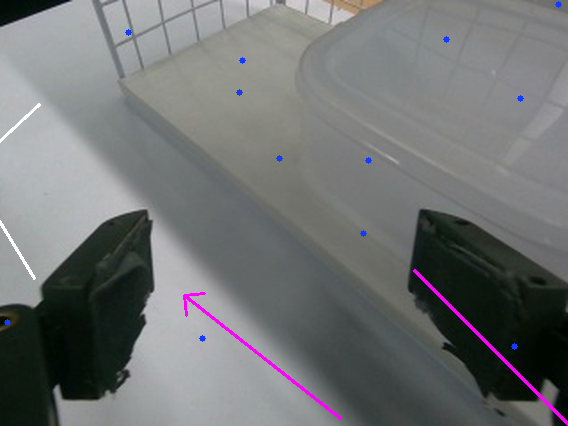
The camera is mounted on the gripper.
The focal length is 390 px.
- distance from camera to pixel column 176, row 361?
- approx. 158mm
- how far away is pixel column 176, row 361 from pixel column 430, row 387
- approx. 102mm
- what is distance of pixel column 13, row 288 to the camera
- approx. 175mm
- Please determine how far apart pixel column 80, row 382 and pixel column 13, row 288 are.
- approx. 145mm
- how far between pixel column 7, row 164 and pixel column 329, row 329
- approx. 212mm
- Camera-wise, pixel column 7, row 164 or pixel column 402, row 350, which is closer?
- pixel column 402, row 350
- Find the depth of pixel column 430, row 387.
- approx. 156mm
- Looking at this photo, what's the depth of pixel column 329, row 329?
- approx. 169mm
